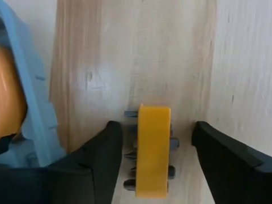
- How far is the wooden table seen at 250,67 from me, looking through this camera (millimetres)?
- About 97 mm
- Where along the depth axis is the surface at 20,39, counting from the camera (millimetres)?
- About 82 mm
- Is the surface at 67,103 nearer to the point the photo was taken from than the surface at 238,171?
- Nope
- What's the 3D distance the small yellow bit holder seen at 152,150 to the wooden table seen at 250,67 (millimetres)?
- About 69 mm
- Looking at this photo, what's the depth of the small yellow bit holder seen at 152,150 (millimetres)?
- About 93 mm
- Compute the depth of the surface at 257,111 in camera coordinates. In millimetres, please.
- About 97 mm
